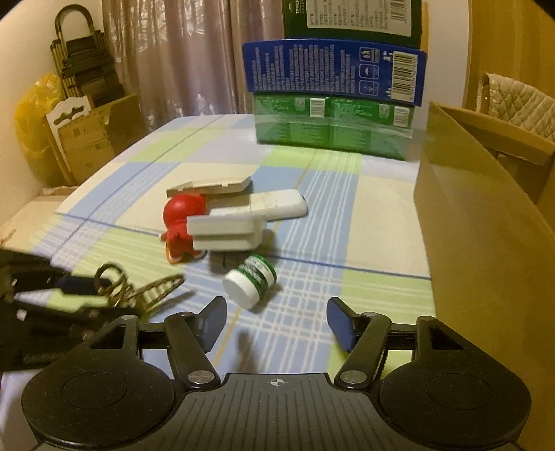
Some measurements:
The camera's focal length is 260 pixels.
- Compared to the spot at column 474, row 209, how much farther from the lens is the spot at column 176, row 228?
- about 10.6 cm
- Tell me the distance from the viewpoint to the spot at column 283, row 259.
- about 23.7 cm
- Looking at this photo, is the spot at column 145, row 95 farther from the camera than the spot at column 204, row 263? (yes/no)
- yes
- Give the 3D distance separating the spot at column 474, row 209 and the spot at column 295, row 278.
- about 15.1 cm
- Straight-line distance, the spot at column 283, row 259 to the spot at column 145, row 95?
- about 177.2 cm
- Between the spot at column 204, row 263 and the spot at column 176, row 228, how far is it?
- about 4.3 cm
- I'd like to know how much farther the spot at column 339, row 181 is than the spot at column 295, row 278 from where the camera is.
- about 11.2 cm
